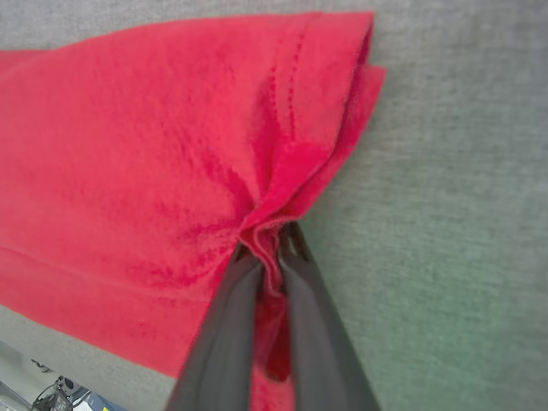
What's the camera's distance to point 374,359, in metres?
Around 0.100 m.
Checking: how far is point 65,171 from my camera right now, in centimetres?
Around 12.0 cm.
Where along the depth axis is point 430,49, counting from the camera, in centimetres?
Around 7.5 cm.
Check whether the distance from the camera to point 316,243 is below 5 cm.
No.
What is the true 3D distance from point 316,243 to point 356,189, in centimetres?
Around 2.2 cm.
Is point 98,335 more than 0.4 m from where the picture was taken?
No.
